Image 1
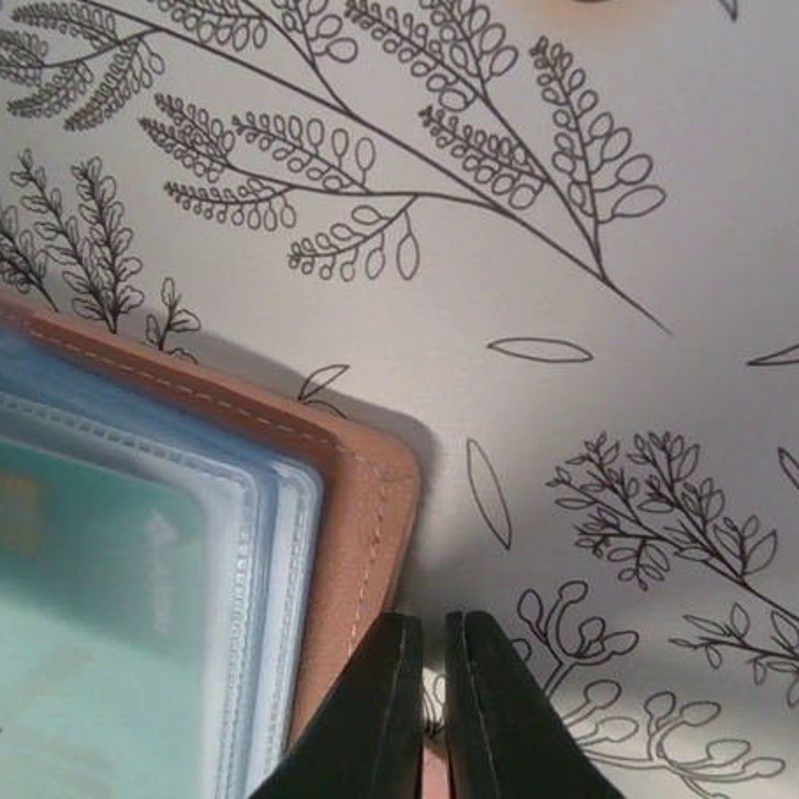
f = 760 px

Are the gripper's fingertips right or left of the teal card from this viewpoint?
right
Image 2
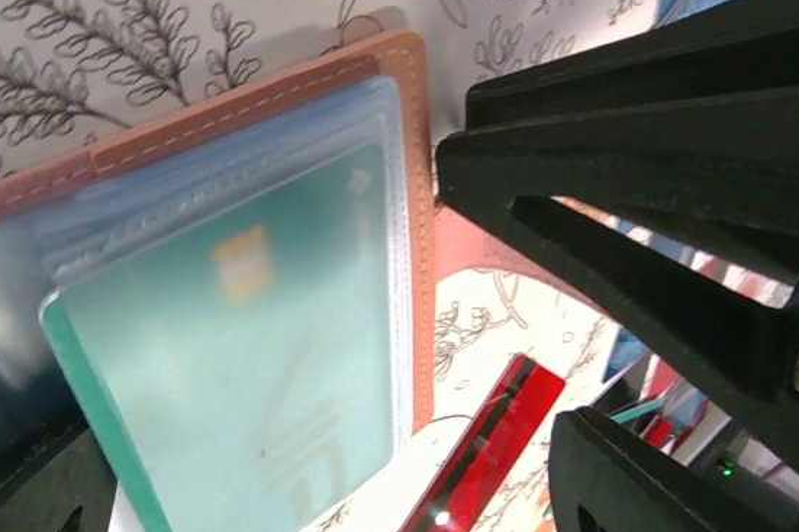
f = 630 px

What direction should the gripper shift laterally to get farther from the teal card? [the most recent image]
right
